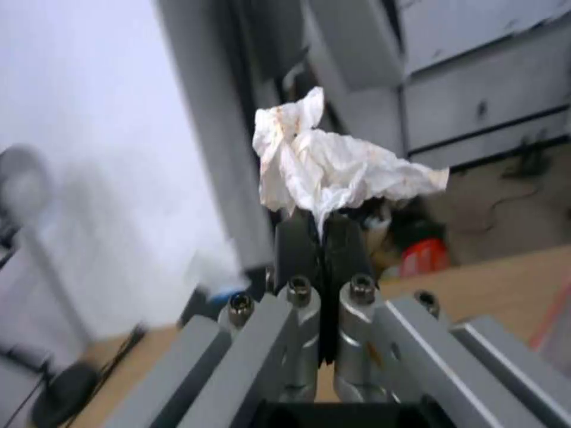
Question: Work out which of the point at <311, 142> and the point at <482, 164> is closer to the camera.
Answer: The point at <311, 142>.

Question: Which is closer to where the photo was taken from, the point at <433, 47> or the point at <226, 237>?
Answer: The point at <226, 237>.

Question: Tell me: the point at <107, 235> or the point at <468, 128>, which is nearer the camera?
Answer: The point at <107, 235>.

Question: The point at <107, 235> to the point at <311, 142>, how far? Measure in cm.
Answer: 78.6 centimetres.

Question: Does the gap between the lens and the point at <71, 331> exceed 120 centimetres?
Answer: No.

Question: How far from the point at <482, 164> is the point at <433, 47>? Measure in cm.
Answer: 105.7 centimetres.

